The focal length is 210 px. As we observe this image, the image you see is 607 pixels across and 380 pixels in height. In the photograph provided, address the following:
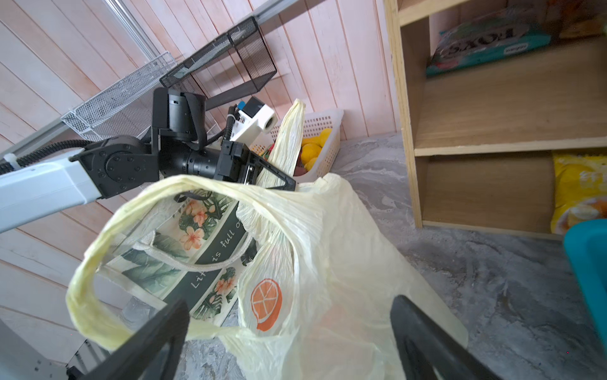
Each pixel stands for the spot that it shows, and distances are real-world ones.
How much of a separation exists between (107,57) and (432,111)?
0.901m

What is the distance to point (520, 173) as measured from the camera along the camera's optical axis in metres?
0.345

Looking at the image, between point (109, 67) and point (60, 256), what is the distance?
54.3 centimetres

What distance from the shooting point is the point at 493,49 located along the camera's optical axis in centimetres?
30.9

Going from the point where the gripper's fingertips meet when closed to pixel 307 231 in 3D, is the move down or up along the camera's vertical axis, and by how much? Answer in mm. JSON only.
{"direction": "up", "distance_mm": 21}

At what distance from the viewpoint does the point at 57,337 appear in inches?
22.62

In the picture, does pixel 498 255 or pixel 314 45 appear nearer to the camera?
pixel 498 255

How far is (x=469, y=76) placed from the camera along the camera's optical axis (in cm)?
32.2

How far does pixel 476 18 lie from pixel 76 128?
914 mm

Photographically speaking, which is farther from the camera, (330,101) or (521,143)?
(330,101)

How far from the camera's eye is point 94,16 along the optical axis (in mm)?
642

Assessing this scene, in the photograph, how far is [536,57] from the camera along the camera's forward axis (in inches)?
11.11

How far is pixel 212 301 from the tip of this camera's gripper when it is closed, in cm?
40.9

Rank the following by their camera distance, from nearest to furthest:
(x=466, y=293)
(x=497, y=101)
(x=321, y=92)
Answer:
(x=497, y=101)
(x=466, y=293)
(x=321, y=92)

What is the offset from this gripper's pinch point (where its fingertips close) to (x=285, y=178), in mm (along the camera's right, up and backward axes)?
(-4, 62, -217)

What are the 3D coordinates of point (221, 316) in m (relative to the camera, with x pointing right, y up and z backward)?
(-0.143, -0.259, -0.452)

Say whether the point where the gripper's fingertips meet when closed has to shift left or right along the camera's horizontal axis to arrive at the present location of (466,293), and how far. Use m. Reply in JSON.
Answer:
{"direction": "right", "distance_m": 0.251}

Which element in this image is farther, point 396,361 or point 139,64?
point 139,64

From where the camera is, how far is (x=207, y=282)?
414 millimetres

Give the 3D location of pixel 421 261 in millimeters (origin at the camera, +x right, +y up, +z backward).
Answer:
(218, -116, -348)

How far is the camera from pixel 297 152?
1.022ft

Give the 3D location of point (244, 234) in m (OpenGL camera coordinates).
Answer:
(-0.097, -0.099, -0.466)

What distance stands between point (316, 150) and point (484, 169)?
1.170 ft

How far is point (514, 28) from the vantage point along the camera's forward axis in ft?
0.980

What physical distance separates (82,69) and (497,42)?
0.966 m

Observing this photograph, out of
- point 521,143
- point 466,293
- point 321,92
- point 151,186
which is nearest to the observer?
point 151,186

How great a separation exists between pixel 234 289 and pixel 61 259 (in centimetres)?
51.2
